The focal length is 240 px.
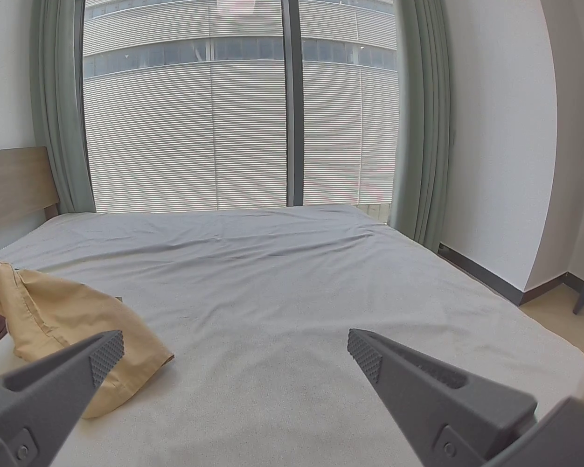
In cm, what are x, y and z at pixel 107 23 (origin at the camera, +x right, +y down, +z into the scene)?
(-114.9, -140.5, 93.0)

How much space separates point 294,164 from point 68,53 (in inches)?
63.36

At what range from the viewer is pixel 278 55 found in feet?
4.39

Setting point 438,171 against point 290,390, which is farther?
point 438,171

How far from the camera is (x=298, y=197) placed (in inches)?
61.10

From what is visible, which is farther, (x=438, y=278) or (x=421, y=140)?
(x=421, y=140)

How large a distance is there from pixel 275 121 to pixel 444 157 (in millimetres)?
1194

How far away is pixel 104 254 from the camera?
0.72 m

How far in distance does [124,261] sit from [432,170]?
72.54 inches

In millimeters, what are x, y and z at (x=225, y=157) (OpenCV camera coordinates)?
(-416, -487, 1470)

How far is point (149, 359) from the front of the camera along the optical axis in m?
0.35

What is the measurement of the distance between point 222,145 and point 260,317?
122.6cm

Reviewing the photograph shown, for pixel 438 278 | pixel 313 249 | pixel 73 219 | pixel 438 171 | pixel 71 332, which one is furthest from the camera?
pixel 438 171

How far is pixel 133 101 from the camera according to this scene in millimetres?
1177

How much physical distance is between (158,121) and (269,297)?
1331 millimetres

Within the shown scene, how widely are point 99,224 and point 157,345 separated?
106.2 cm

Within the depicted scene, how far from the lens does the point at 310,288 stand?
0.68 metres

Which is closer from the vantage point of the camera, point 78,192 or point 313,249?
point 313,249

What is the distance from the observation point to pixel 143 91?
117.7 centimetres

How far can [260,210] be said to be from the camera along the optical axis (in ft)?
4.64

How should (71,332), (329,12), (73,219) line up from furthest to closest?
(329,12)
(73,219)
(71,332)

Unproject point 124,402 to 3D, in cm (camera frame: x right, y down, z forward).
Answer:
(-25.7, 29.1, 29.3)

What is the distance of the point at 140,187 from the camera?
1.37m
